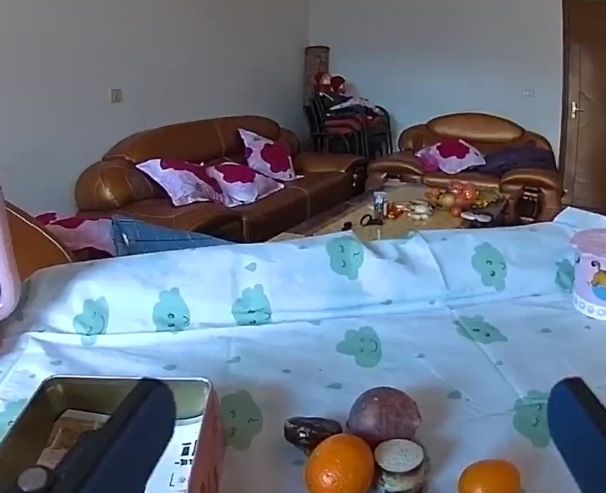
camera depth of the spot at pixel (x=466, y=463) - 27 cm
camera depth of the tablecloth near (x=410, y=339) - 44 cm
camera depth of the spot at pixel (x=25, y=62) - 199 cm
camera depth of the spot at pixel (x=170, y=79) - 298 cm
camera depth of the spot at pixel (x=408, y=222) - 191 cm
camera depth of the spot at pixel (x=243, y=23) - 355 cm
